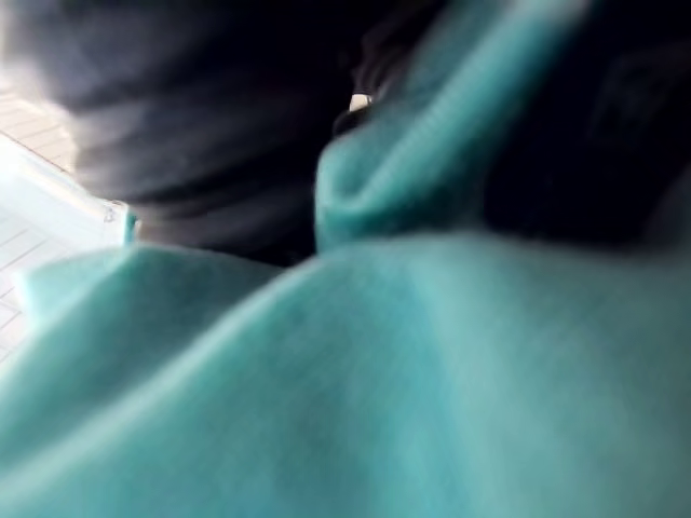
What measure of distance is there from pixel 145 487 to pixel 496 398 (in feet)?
0.13

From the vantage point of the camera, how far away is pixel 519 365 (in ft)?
0.10

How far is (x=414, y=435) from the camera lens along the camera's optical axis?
0.107 ft

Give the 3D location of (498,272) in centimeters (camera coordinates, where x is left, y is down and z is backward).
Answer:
(-1.7, 0.0, -3.5)

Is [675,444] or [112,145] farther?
[112,145]

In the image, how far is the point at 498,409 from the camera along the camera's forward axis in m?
0.03

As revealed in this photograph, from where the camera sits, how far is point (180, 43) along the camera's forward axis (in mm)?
56

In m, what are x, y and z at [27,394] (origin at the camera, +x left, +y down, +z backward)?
(0.036, 0.014, -0.038)

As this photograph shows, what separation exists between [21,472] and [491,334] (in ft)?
0.17

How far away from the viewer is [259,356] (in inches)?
1.41

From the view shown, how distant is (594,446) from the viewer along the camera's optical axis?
2.7 cm

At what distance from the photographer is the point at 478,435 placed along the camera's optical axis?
30 mm

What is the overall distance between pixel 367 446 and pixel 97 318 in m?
0.04

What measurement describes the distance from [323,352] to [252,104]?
0.05m

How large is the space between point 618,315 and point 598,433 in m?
0.01

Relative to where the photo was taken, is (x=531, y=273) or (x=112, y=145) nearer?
(x=531, y=273)

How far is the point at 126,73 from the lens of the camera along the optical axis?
0.06 m

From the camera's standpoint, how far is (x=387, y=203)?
46mm

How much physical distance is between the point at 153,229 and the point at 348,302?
1.93 inches

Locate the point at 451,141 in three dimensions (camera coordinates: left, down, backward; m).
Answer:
(-0.017, -0.019, -0.047)
